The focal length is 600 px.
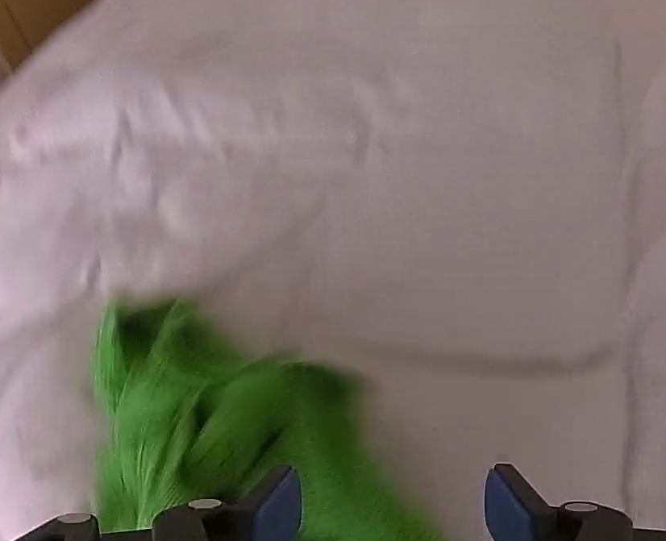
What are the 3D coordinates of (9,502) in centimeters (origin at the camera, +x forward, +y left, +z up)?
(50.3, 32.4, -21.4)

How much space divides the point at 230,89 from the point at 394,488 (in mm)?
602

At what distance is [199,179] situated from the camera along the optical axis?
749 mm

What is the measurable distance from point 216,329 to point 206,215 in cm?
16.5

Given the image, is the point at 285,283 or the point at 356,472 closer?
the point at 356,472

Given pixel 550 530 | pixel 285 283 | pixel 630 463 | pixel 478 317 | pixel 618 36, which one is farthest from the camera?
pixel 618 36

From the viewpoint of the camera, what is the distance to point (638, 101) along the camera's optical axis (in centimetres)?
64.3

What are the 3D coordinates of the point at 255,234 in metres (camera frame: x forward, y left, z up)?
(0.674, 0.087, 0.041)

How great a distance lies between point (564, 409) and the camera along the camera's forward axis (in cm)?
45.5

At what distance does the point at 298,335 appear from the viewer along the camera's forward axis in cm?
57.9

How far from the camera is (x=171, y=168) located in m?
0.77

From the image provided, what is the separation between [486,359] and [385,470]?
13.5 centimetres

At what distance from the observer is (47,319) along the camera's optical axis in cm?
65.3

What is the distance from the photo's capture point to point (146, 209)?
29.02 inches

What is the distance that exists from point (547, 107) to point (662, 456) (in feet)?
1.46

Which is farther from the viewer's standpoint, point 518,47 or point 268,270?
point 518,47

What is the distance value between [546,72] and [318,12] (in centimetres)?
42.4

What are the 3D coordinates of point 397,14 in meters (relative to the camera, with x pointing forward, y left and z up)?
(0.918, -0.094, 0.417)

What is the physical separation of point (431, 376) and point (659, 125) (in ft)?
1.29

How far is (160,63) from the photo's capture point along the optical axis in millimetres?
900

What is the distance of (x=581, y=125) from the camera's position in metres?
0.65

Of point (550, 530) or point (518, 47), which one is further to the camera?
point (518, 47)

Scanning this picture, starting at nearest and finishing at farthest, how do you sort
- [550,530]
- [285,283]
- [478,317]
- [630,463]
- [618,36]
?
[550,530], [630,463], [478,317], [285,283], [618,36]
